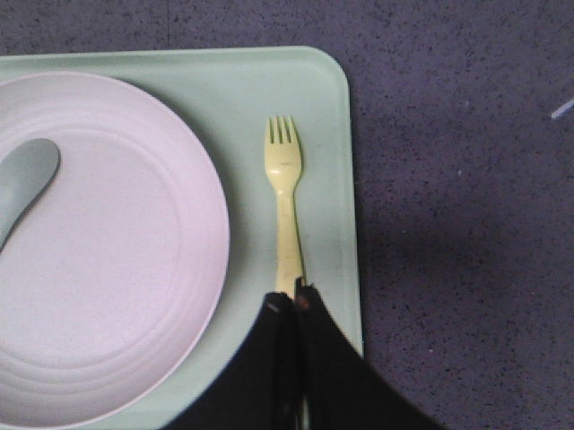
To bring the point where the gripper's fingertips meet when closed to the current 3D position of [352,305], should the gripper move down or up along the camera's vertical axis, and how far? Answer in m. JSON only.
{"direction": "down", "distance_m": 0.036}

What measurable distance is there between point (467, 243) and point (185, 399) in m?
0.218

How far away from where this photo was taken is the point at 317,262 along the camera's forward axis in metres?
0.305

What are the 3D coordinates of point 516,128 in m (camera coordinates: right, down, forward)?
(0.168, -0.055, 0.322)

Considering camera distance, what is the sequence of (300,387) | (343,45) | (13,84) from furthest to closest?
(343,45) > (13,84) > (300,387)

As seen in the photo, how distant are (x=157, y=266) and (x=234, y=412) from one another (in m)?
0.253

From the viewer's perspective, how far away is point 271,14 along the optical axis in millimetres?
338

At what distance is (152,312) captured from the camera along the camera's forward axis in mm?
300

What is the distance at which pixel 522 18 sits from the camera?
336 mm

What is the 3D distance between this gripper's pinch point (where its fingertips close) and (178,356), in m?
0.180

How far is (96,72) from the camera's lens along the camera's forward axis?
32.7 centimetres

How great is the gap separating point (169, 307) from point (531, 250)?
0.825 feet

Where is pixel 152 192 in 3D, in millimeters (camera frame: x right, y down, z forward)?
(-92, -9, 312)

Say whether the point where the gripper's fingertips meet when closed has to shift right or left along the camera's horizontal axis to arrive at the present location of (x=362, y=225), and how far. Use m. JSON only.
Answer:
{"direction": "right", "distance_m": 0.052}

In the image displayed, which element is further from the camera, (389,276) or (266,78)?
(266,78)

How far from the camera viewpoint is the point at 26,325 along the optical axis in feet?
0.979

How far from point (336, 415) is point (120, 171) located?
0.284 meters

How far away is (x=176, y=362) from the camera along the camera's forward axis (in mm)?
268

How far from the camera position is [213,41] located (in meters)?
0.335

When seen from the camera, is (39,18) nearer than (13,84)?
No

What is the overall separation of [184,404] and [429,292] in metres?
0.179

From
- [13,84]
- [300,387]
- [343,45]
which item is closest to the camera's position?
[300,387]

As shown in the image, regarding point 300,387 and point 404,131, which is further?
point 404,131

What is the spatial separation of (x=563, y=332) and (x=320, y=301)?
0.269 m

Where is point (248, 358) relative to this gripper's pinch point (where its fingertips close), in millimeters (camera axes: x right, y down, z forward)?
(-9, -4, -36)

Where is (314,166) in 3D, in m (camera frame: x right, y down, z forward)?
(0.022, -0.028, 0.317)

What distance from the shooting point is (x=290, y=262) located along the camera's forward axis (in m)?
0.302
